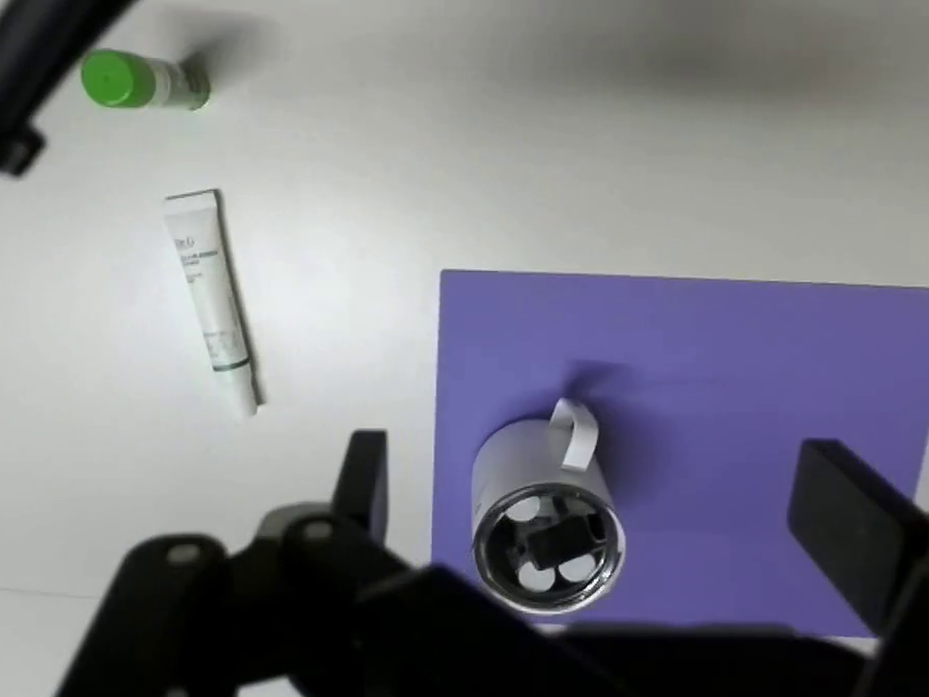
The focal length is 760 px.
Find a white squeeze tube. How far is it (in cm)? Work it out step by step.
Pixel: (189, 209)
Opposite edges: (188, 194), (228, 392)
Size in pixels = √((228 − 188)² + (392 − 194)²) = 202 px
True size ≈ 12.4 cm
Depth = focal length × true size ÷ size in pixels = 760 × 12.4 ÷ 202 = 46.7 cm
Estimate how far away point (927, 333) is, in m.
0.484
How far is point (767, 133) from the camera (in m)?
0.445
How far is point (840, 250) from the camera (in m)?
0.467
